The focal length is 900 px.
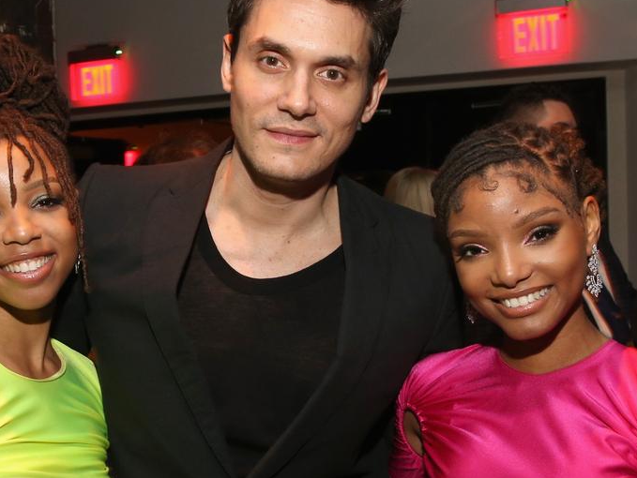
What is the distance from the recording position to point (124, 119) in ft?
21.7

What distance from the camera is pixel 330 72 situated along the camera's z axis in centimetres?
180

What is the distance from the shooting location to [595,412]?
1608 millimetres

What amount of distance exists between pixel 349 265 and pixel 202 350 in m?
0.34

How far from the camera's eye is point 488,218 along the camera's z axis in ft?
5.47

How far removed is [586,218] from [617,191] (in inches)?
154

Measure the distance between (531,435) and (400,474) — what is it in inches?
14.1

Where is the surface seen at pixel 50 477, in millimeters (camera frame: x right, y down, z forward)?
(-472, 420, 1541)

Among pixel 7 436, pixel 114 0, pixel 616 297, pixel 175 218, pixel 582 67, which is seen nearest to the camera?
pixel 7 436

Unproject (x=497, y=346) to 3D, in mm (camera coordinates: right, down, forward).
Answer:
(364, 219, 1845)

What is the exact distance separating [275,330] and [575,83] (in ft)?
13.6

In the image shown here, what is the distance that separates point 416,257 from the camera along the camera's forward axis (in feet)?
6.22

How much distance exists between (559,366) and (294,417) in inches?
20.2

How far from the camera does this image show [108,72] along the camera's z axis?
20.8ft

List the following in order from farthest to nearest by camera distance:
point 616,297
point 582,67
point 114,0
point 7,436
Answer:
point 114,0
point 582,67
point 616,297
point 7,436

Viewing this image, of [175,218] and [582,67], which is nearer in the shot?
[175,218]

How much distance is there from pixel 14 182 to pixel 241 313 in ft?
1.65

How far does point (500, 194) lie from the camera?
5.49 feet

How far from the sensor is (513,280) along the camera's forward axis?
1.62 meters

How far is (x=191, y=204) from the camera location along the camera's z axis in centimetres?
185

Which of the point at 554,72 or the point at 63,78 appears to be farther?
the point at 63,78

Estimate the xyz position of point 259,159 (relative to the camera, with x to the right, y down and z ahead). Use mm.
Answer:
(-116, -155, 1767)

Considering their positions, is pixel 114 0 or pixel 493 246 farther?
pixel 114 0
